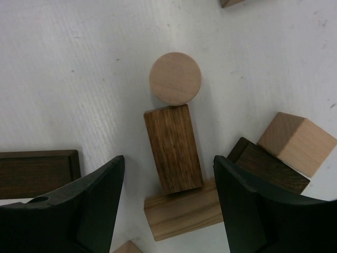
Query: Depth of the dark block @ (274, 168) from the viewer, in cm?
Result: around 14.8 centimeters
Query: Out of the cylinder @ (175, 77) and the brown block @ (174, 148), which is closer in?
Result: the cylinder
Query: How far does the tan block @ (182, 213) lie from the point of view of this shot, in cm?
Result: around 14.7 centimeters
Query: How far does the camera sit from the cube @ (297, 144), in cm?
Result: around 12.8 centimeters
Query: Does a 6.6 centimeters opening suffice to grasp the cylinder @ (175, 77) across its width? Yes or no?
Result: yes
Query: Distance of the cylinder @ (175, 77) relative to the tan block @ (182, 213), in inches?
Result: around 3.7 inches
